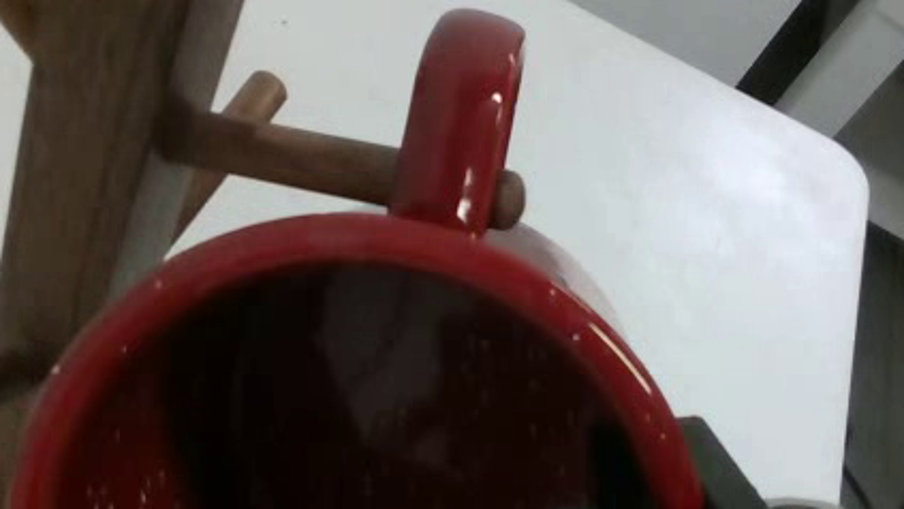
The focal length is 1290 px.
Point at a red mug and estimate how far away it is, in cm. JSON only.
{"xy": [323, 398], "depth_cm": 23.6}
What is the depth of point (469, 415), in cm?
23.2
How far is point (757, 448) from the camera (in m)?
0.585
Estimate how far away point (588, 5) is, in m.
1.136
